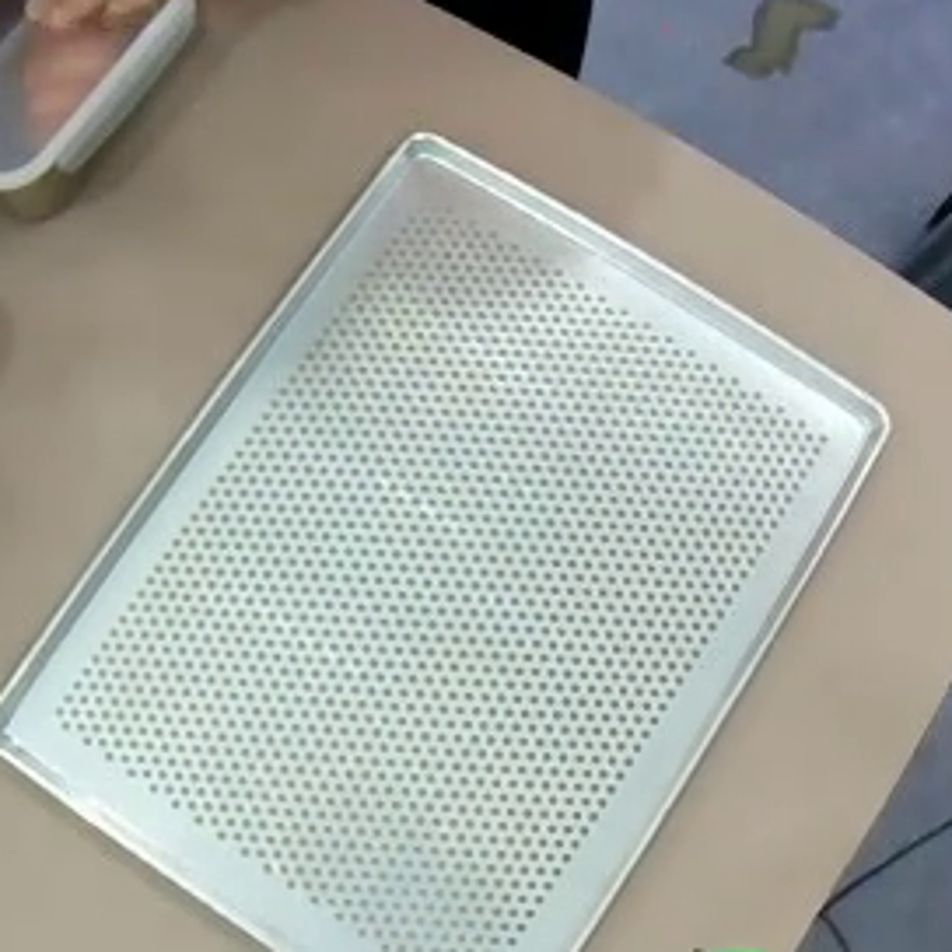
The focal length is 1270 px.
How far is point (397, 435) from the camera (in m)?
0.649
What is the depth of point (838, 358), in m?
0.644
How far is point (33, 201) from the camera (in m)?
0.657
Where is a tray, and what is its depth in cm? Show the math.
Location: (435, 589)
Edge pixels: (225, 920), (668, 268)
Size in the image = √((668 − 225)² + (920 − 268)²) = 788 px
True size ≈ 41.1 cm
Depth = focal length × true size ÷ size in the image = 1270 × 41.1 ÷ 788 = 66.2 cm
